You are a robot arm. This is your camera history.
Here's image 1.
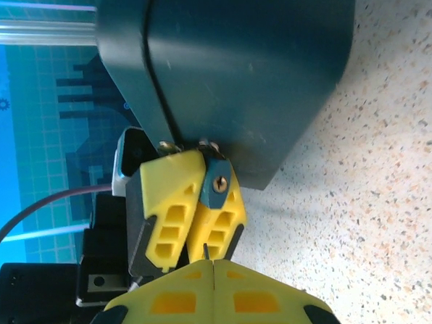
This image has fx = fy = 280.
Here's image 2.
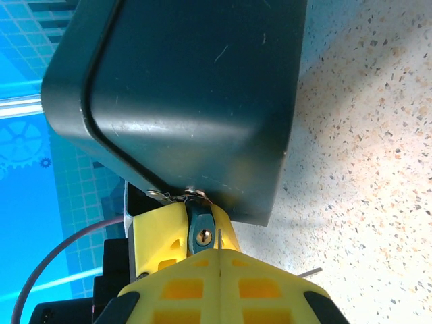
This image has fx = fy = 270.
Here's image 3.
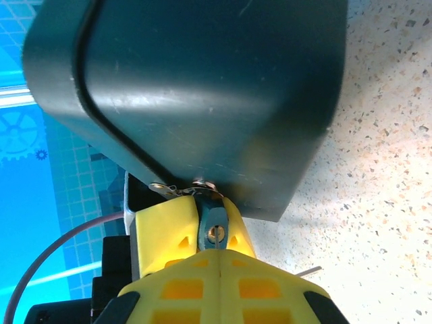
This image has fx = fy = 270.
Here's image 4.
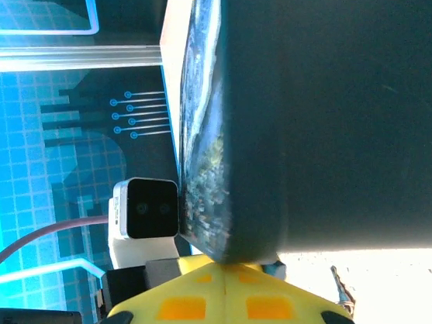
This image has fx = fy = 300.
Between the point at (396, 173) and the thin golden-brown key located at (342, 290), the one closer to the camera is the point at (396, 173).
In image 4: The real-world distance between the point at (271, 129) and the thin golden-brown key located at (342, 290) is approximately 16.9 cm.
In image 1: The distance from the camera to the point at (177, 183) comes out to 13.7 cm.
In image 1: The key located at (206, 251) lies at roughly 14.9 cm from the camera.
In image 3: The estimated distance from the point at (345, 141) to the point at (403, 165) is 4.6 cm.
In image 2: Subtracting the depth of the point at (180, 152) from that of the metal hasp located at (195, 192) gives 4.2 cm.
